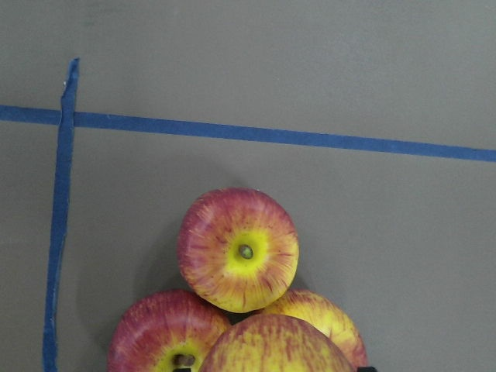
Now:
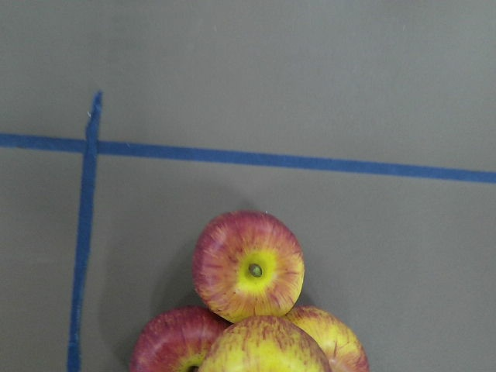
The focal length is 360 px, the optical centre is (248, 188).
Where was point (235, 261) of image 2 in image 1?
[224, 242]
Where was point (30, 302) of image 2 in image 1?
[2, 286]
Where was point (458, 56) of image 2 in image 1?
[464, 26]
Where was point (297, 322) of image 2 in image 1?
[289, 308]
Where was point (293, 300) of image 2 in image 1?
[286, 283]
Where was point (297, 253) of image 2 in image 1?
[291, 234]
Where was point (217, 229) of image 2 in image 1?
[204, 207]
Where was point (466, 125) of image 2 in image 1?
[470, 100]
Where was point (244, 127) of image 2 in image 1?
[235, 99]
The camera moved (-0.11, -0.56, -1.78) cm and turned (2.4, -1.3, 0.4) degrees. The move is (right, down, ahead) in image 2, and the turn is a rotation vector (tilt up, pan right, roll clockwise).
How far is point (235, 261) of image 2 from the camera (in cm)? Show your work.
Match in image 1: (224, 242)
Lens distortion: small
Corrected for the turn = (224, 242) rotated by (-2.4, 1.3, -0.4) degrees = (232, 258)
Parallax in x = 232 - 235 = -3 px, too small to triangulate
Depth ≈ 20.1 cm
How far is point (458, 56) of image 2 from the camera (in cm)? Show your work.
Match in image 1: (464, 26)
Lens distortion: small
Corrected for the turn = (464, 26) rotated by (-2.4, 1.3, -0.4) degrees = (470, 40)
Parallax in y = 40 - 56 = -16 px
Pixels from centre = 40 - 188 = -148 px
Depth = (focal length × move down - pixels from centre × move ahead) / parallax = (360 × (-0.56) - (-148) × (-1.78)) / (-16) = (-201.6 - 263.44) / (-16) = -465.04 / (-16) = 29.1 cm
